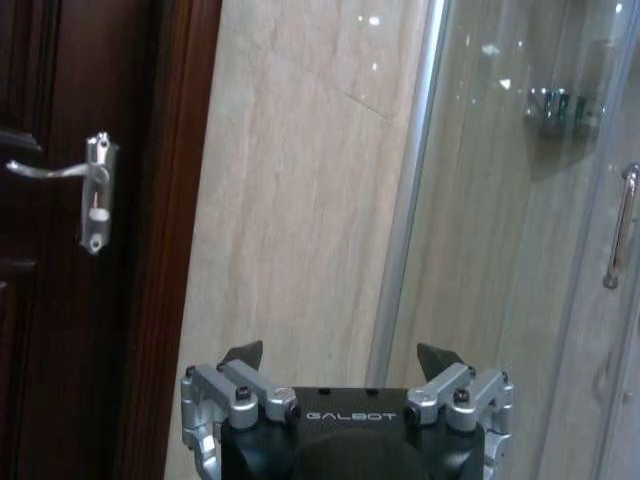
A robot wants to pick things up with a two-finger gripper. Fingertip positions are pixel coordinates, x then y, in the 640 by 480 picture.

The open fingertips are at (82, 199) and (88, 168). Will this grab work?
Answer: No

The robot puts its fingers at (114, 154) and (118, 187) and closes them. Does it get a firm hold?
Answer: No

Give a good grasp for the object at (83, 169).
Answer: [[78, 184], [81, 155]]

